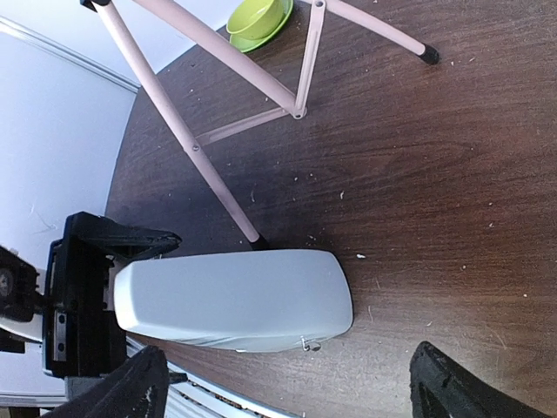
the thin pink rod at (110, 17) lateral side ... left
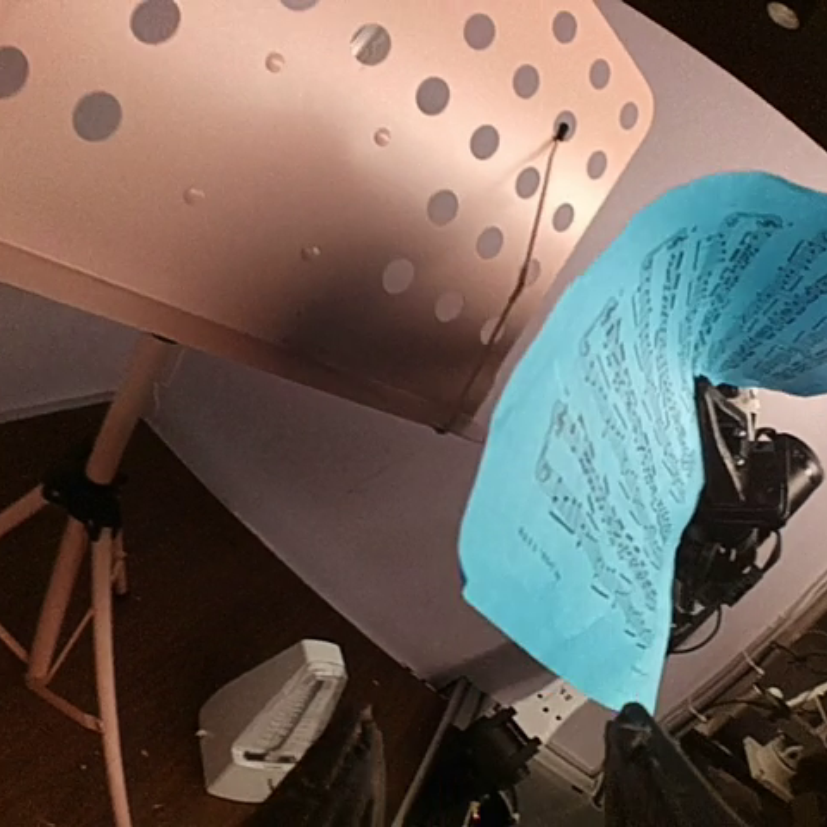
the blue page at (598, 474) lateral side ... right
